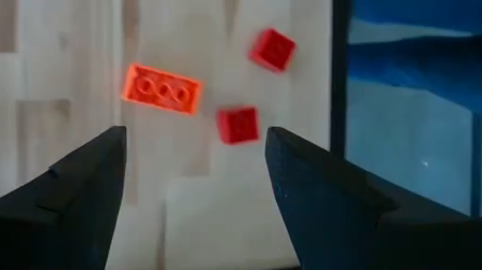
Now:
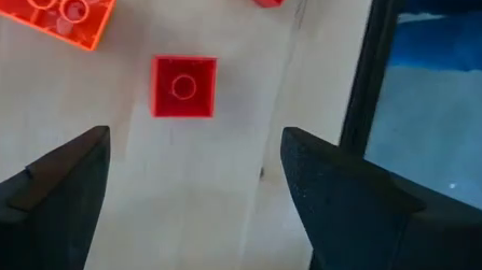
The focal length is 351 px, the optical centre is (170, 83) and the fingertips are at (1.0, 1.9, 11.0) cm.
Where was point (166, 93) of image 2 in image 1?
[233, 131]
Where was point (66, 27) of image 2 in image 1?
[177, 105]
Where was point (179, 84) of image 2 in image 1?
[239, 124]
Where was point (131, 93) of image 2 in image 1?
[209, 133]
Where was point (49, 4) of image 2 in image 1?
[168, 95]
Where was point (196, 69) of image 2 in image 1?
[246, 114]
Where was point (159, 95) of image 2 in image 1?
[230, 132]
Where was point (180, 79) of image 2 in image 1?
[240, 121]
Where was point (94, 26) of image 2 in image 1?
[190, 101]
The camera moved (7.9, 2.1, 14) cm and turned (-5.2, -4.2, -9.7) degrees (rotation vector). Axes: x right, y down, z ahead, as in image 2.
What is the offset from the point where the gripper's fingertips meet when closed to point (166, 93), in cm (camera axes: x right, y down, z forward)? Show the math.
Same point in image 1: (233, 131)
Lens distortion: small
Corrected for the turn = (233, 131) rotated by (5.2, 4.2, 9.7) degrees = (253, 112)
Disparity in x = 253 - 166 = 87 px
Pixels from centre = 253 - 170 = 83 px
Depth = (focal length · move right - pixels from centre · move ahead) / disparity = (351 · 7.9 - 83 · 14) / 87 = (2772.9 - 1162) / 87 = 1610.9 / 87 = 18.5 cm
Right of the camera = (x - centre x) · depth / focal length = (166 - 170) · 18.5 / 351 = -0.2 cm
Down from the camera = (y - centre y) · depth / focal length = (93 - 83) · 18.5 / 351 = 0.5 cm
Offset = (right, down, depth) - fingertips = (-0.2, 0.5, 18.5) - (1.0, 1.9, 11.0) = (-1.2, -1.4, 7.5) cm
If I closed now, would that point be between the fingertips? no
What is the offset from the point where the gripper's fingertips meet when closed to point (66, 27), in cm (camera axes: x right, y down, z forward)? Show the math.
Same point in image 1: (177, 105)
Lens distortion: small
Corrected for the turn = (177, 105) rotated by (5.2, 4.2, 9.7) degrees = (202, 76)
Disparity in x = 202 - 66 = 136 px
Pixels from centre = 202 - 170 = 32 px
Depth = (focal length · move right - pixels from centre · move ahead) / disparity = (351 · 7.9 - 32 · 14) / 136 = (2772.9 - 448) / 136 = 2324.9 / 136 = 17.1 cm
Right of the camera = (x - centre x) · depth / focal length = (66 - 170) · 17.1 / 351 = -5.1 cm
Down from the camera = (y - centre y) · depth / focal length = (27 - 83) · 17.1 / 351 = -2.7 cm
Offset = (right, down, depth) - fingertips = (-5.1, -2.7, 17.1) - (1.0, 1.9, 11.0) = (-6.1, -4.6, 6.1) cm
If I closed now, would that point be between the fingertips? no
